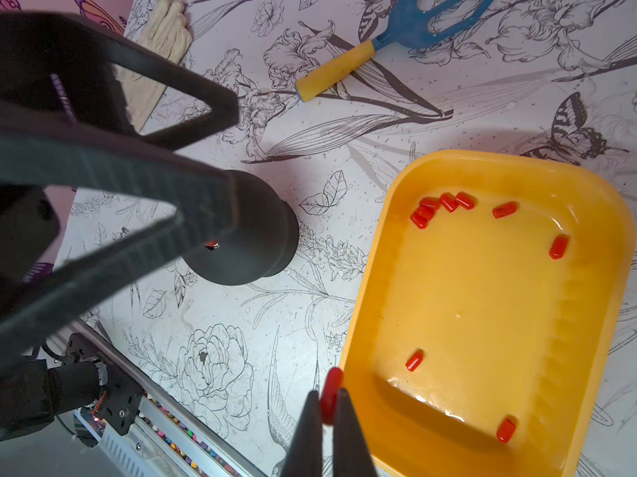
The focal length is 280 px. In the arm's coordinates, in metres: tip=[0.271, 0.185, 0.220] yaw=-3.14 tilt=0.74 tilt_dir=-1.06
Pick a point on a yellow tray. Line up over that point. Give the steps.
Yellow tray: at (466, 293)
Going straight down, the gripper lands at: (413, 334)
Gap right in the image: about 0.050 m
Gap up in the image: about 0.037 m
Image right, in the arm's axes = (cos(yaw), sin(yaw)) = (cos(-3.14), sin(-3.14)) = (-1.000, -0.002)
Image up, in the arm's axes = (-sin(yaw), cos(yaw)) = (0.002, -1.000)
Move = gap right * image right + gap up * image up = 0.050 * (-1.000, -0.002) + 0.037 * (0.002, -1.000) = (-0.050, -0.037) m
New position = tip + move = (0.271, 0.185) + (-0.050, -0.037) = (0.221, 0.148) m
Distance to move = sqrt((-0.050)^2 + (-0.037)^2) = 0.062 m
Lined up to begin with (within 0.02 m)? 0.062 >= 0.02, so no
